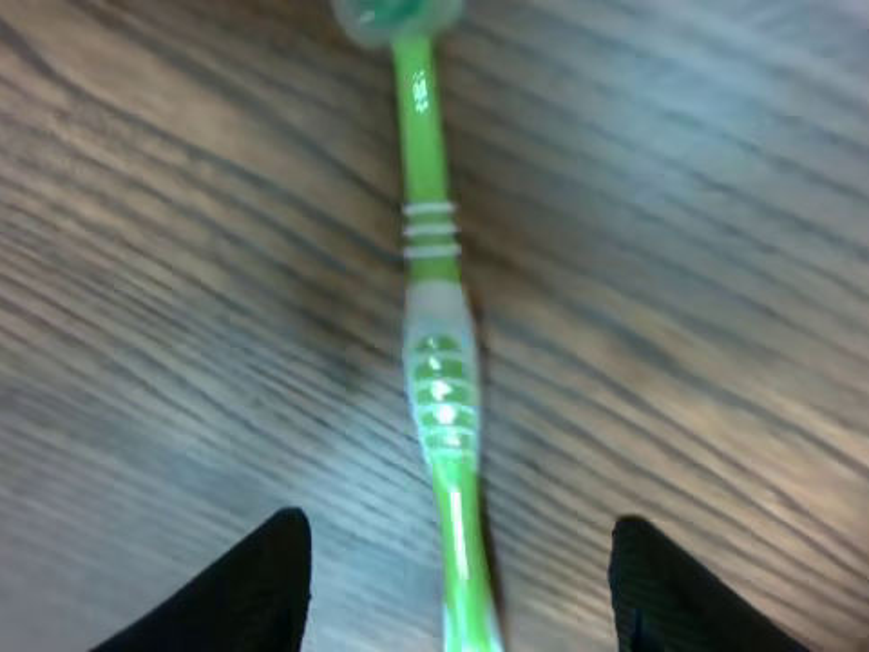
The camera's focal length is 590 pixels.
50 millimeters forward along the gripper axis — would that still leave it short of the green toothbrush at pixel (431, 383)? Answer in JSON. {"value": false}
